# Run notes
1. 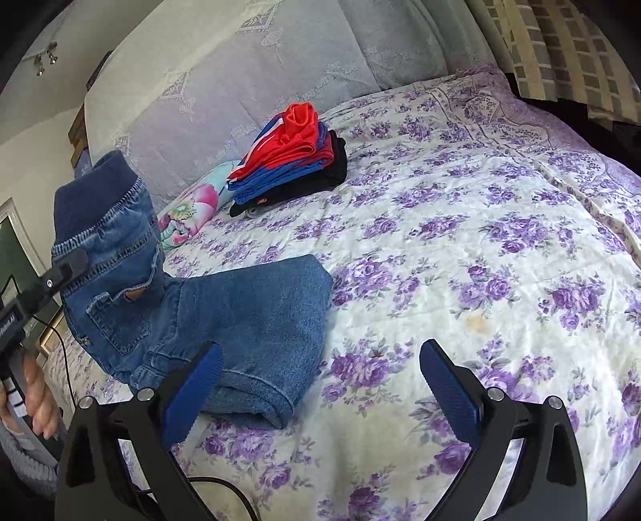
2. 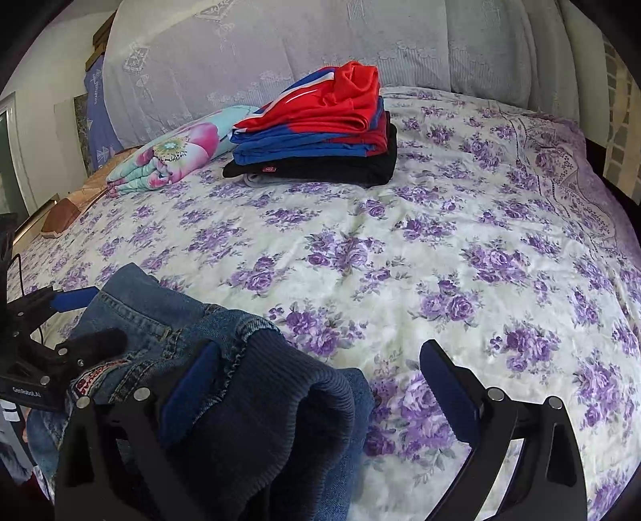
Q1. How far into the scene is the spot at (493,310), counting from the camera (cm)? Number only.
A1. 15.4

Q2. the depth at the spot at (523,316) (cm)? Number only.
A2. 14.3

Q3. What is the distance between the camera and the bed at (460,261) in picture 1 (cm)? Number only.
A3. 18.1

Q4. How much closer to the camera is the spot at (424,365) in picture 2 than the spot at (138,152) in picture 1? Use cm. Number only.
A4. 73.8

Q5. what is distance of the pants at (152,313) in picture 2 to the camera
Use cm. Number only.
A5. 12.0

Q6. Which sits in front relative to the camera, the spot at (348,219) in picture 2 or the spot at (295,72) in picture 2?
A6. spot at (348,219) in picture 2

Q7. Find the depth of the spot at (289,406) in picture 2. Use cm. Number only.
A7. 7.3

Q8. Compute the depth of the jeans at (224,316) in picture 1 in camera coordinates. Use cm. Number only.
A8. 21.9

